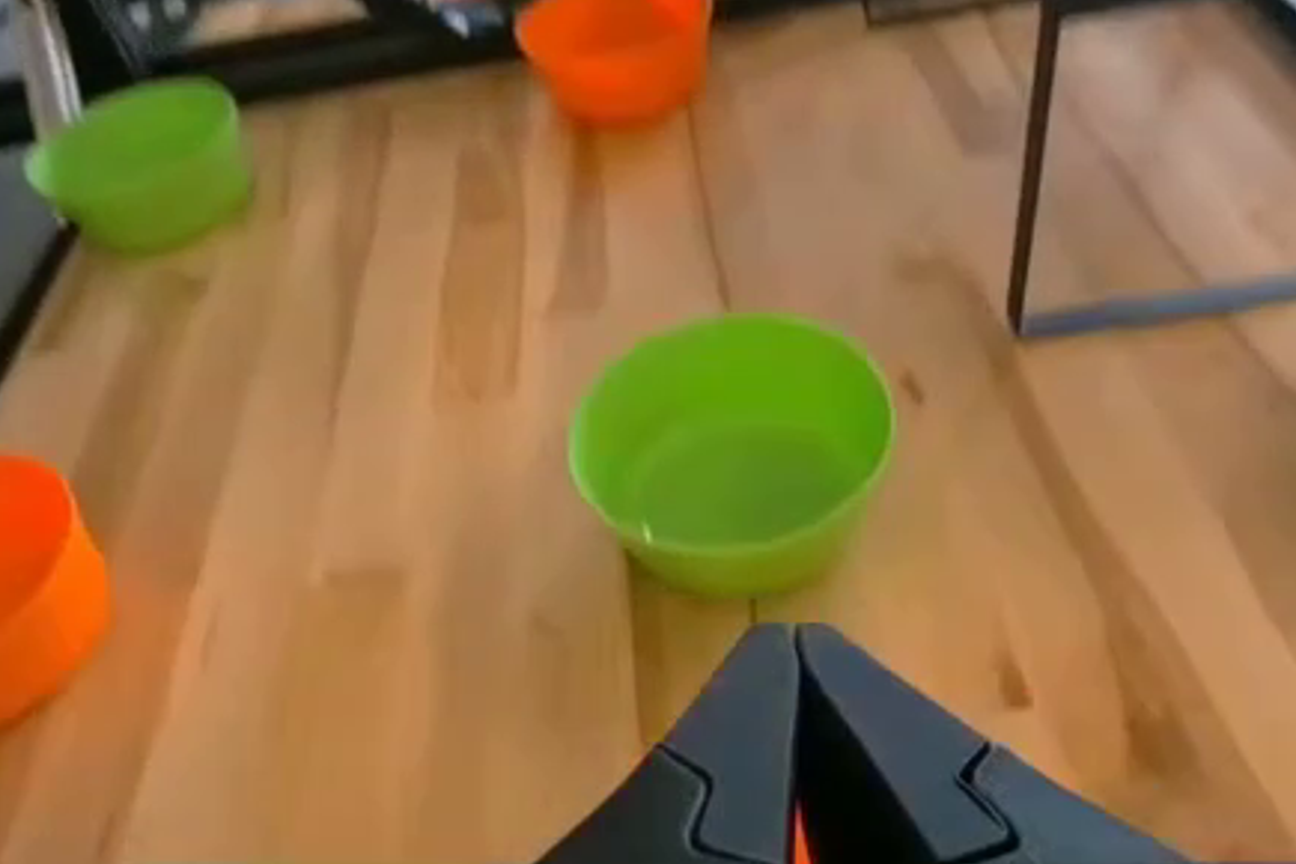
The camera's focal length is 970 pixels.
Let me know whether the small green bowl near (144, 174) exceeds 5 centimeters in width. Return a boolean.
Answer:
true
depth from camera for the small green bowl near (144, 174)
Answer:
~58.4 centimeters
